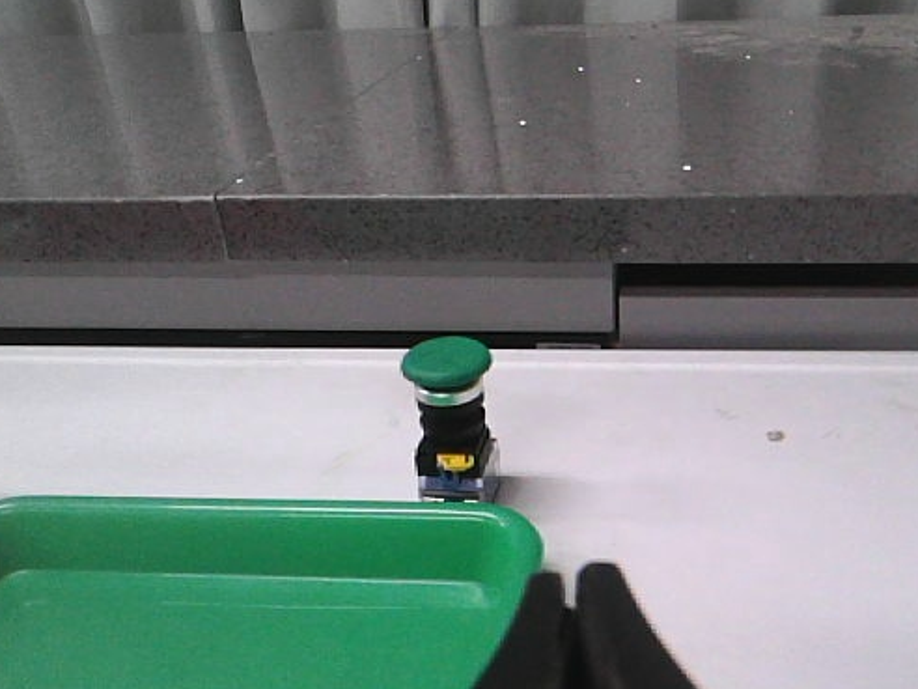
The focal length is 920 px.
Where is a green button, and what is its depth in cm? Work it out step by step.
Pixel: (445, 363)
Opposite edges: (402, 363), (489, 363)
Apparent size = 489 - 402 = 87 px
Actual size ≈ 3.7 cm
Distance = focal length × actual size / apparent size = 920 × 3.7 / 87 = 39.1 cm
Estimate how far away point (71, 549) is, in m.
0.391
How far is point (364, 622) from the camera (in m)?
0.360
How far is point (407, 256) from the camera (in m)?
0.526
